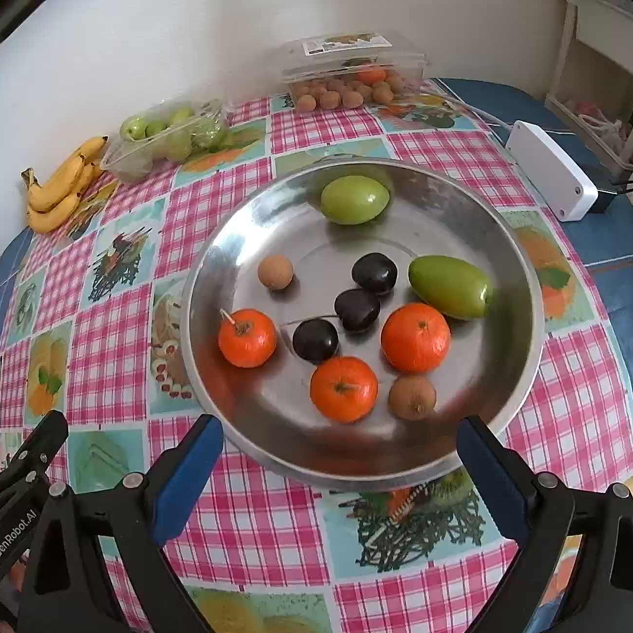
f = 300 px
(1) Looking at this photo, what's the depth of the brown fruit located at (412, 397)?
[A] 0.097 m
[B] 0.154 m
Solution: B
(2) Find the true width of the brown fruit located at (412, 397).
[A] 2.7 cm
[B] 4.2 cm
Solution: A
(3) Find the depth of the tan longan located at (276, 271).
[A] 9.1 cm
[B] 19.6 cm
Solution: B
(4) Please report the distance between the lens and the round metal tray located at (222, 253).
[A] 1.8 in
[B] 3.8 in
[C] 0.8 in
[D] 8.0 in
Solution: D
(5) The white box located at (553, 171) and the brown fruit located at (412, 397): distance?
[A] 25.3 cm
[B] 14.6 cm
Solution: A
